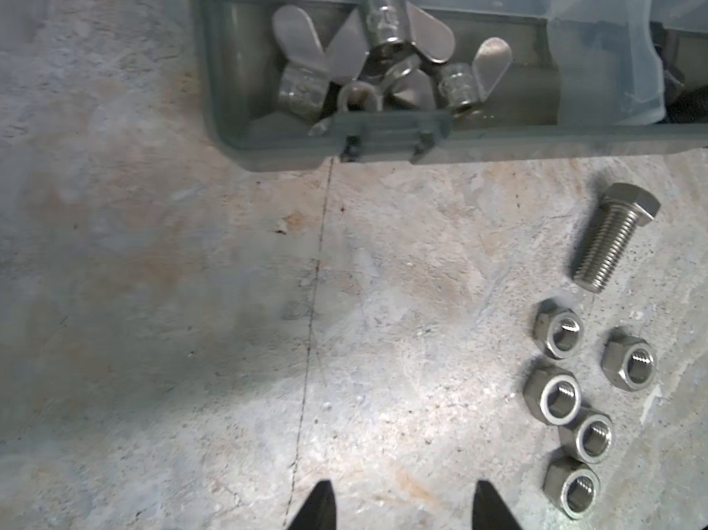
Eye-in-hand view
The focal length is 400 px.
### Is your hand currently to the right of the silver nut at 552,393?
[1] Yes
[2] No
[2]

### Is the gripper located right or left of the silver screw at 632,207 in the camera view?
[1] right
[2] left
[2]

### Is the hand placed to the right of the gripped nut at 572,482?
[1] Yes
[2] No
[2]

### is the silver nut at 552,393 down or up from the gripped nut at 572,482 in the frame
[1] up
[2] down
[1]

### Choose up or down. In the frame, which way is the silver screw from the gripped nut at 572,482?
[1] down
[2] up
[2]

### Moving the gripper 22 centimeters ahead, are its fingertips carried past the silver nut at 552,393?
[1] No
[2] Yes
[2]

